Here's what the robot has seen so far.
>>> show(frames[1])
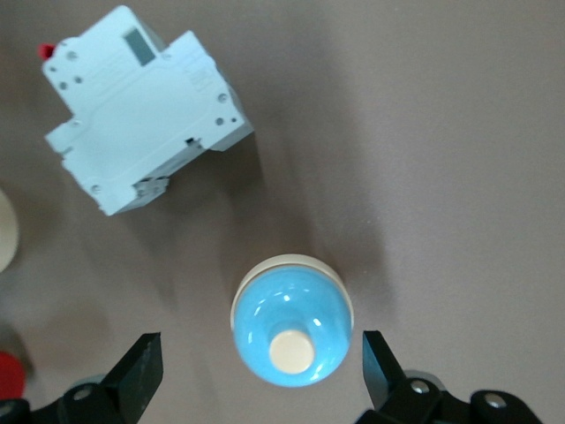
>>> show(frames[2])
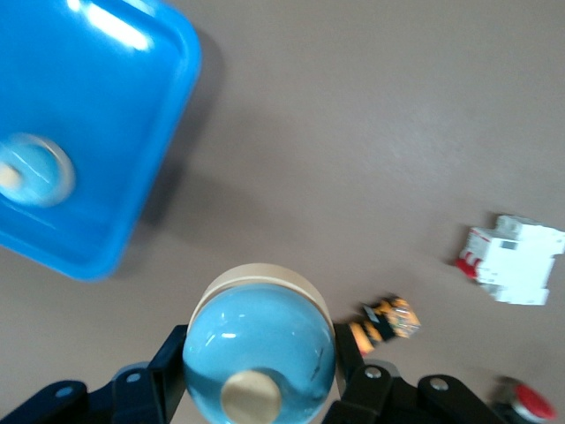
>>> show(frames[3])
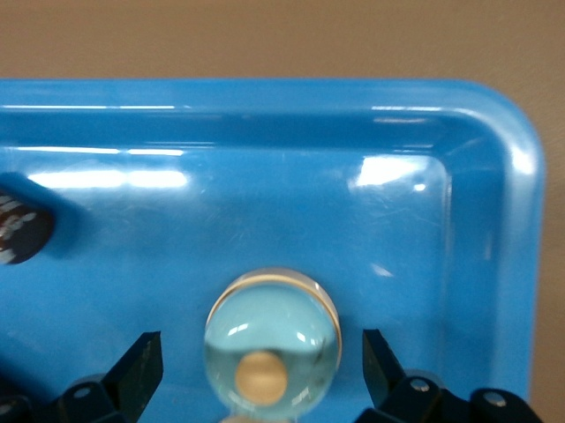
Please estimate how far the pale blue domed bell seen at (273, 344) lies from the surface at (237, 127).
8.9 cm
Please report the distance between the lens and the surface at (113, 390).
11.2 cm
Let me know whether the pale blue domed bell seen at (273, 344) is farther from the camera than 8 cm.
yep
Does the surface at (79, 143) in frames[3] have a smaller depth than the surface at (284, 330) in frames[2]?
nope
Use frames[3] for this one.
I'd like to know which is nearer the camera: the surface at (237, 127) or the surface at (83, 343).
the surface at (237, 127)
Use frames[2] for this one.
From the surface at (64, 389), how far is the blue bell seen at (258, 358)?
5.9 cm
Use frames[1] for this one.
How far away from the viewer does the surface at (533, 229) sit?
17.7 cm
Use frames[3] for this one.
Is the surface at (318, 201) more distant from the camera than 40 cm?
nope
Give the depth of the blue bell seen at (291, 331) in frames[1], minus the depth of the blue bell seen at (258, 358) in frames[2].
3.7 cm
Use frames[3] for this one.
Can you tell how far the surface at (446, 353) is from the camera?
15.9 cm
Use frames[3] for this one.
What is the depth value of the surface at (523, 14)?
15.5 cm
